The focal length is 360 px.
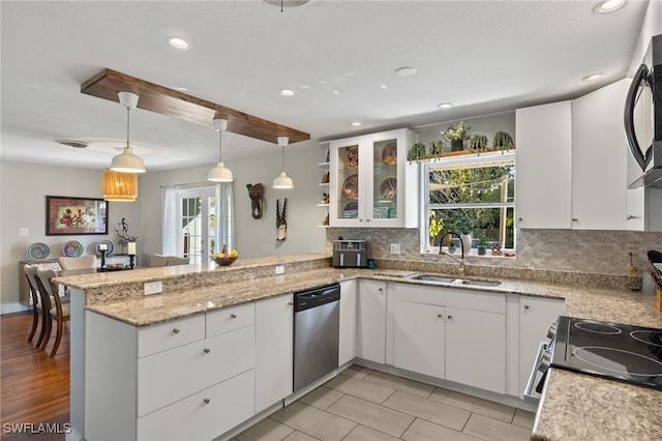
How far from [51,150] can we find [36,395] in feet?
11.3

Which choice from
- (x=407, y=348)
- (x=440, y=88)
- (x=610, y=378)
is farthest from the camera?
(x=407, y=348)

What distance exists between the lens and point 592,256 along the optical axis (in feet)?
9.59

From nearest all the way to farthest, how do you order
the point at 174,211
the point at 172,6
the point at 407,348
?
the point at 172,6 < the point at 407,348 < the point at 174,211

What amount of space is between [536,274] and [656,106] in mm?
2411

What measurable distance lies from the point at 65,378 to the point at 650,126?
14.3 feet

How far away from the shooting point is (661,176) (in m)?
1.25

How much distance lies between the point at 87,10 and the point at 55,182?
18.8 feet

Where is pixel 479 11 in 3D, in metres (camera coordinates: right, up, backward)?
(0.70, 0.99, -1.71)

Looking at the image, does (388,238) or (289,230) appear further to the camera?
(289,230)

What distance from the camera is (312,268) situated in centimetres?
392

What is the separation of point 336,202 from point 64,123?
286 cm

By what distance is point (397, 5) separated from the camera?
1.66 m

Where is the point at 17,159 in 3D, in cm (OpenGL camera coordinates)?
(-490, 95, -564)

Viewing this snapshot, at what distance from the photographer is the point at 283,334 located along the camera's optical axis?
2.66 m

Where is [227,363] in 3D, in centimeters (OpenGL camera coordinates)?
(-64, -89, -223)

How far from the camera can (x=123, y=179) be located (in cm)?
457

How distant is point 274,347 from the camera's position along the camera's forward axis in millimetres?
2578

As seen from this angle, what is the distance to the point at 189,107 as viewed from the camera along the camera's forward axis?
287 centimetres

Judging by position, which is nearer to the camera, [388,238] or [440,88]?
[440,88]

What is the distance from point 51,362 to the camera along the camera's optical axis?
11.9 feet

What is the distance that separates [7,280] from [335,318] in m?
5.74

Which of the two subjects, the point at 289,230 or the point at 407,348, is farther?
the point at 289,230
